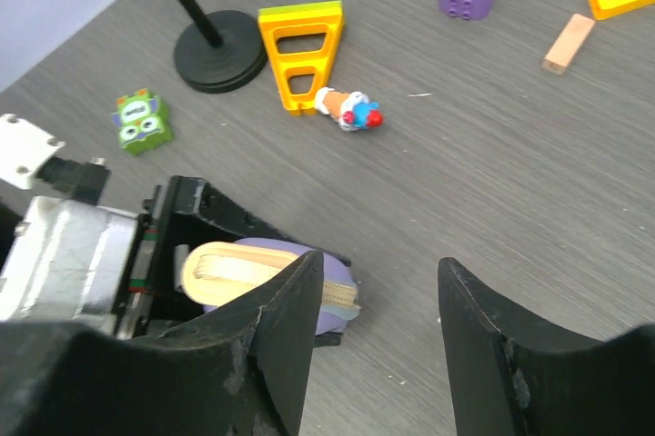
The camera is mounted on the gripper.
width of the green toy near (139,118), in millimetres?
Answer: About 53 millimetres.
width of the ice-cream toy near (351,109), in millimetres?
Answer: About 37 millimetres.
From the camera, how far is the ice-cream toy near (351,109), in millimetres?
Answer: About 387 millimetres.
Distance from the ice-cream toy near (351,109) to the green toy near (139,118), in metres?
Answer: About 0.239 metres.
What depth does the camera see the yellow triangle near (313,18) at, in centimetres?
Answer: About 44.3 centimetres.
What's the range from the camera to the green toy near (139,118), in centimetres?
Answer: About 42.6 centimetres.
